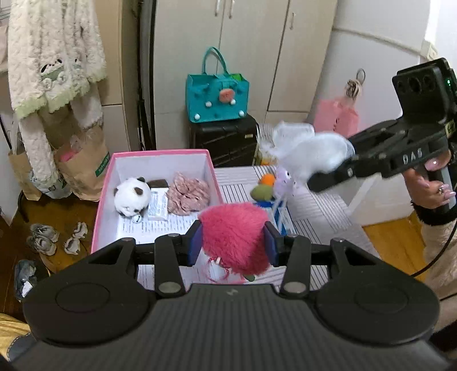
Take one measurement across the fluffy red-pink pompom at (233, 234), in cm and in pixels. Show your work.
Actual span ~ 5.2 cm
Edge pixels: (232, 203), (236, 273)
Span in the image = sqrt((236 - 232)**2 + (273 - 203)**2) = 70 px
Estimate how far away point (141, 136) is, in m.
1.35
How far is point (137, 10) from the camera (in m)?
0.82
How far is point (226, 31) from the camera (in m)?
0.86
